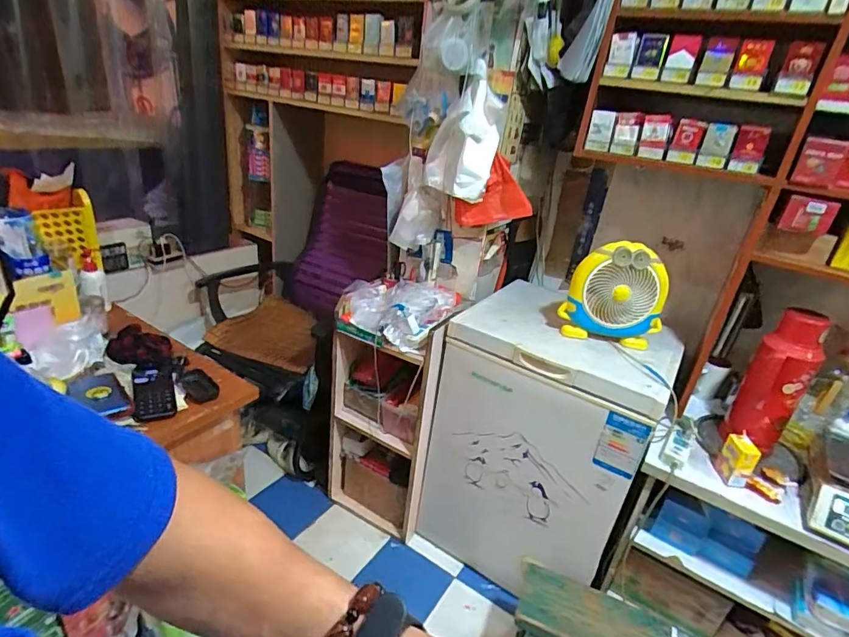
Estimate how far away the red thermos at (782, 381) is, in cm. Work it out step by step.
Opposite edges: (813, 311), (746, 436)
Actual size across the view ~ 35.5 cm
Size in the image = sqrt((813 - 746)**2 + (436 - 311)**2) = 142 px
Focal length ~ 470 px
Depth = focal length * actual size / size in the image = 470 * 35.5 / 142 = 117.5 cm
